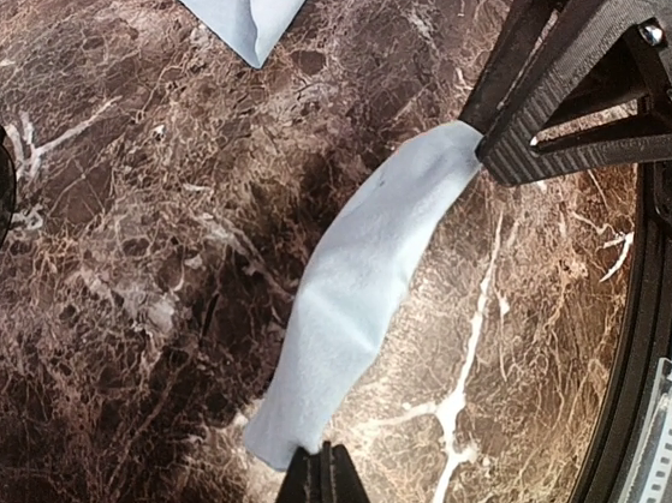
[request] How far away does point x=581, y=197 sit from the point where this was shot?
[A] 12.1 centimeters
[B] 22.5 centimeters
[reply] [B]
[request] How far away does point x=299, y=258 sit from the point where this was shot?
[A] 16.9 centimeters
[B] 3.8 centimeters
[C] 10.3 centimeters
[D] 6.3 centimeters
[reply] [A]
[request] How far away does point x=101, y=454 sit from the point where this was shot?
[A] 13.2 centimeters
[B] 22.7 centimeters
[reply] [A]
[request] How far away does point x=138, y=269 sit from the point where this was shot?
[A] 37.7 centimeters
[B] 14.9 centimeters
[C] 23.7 centimeters
[reply] [B]
[request] How far away does point x=647, y=399 sit from the point where this was shot?
[A] 37.6 centimeters
[B] 12.8 centimeters
[C] 7.5 centimeters
[D] 21.9 centimeters
[reply] [D]
[request] How far away does point x=262, y=465 sit from the point where this was shot?
[A] 24.5 centimeters
[B] 15.0 centimeters
[reply] [B]
